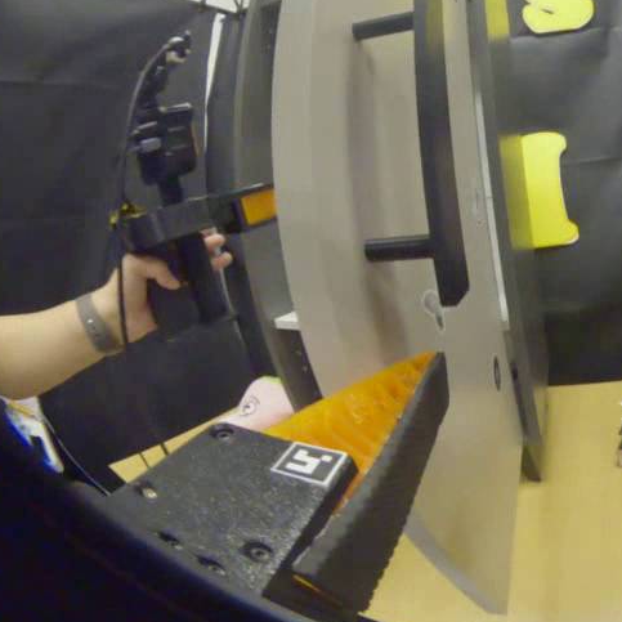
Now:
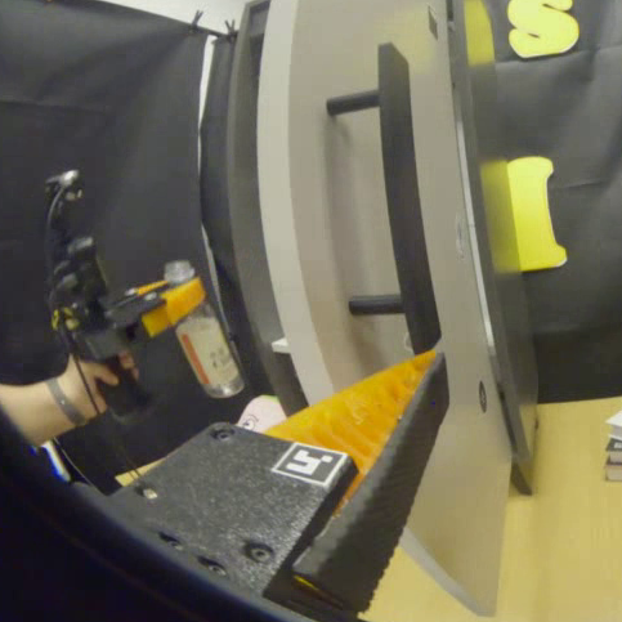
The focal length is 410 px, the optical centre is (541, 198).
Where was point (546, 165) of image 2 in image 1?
[560, 141]
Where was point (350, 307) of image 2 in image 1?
[368, 253]
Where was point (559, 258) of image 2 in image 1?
[571, 235]
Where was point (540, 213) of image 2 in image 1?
[553, 189]
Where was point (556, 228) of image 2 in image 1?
[569, 205]
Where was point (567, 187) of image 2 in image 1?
[580, 162]
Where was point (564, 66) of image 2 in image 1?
[578, 42]
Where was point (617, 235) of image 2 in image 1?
out of view
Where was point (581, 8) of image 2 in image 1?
out of view
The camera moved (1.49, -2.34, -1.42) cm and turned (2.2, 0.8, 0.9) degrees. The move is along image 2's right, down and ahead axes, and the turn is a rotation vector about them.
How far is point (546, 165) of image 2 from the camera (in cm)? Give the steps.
Match in image 1: (560, 141)
Lens distortion: too large to triangulate
Estimated depth: about 91.7 cm
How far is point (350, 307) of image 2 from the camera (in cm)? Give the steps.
Match in image 1: (368, 253)
Lens distortion: too large to triangulate
Estimated depth: about 14.8 cm
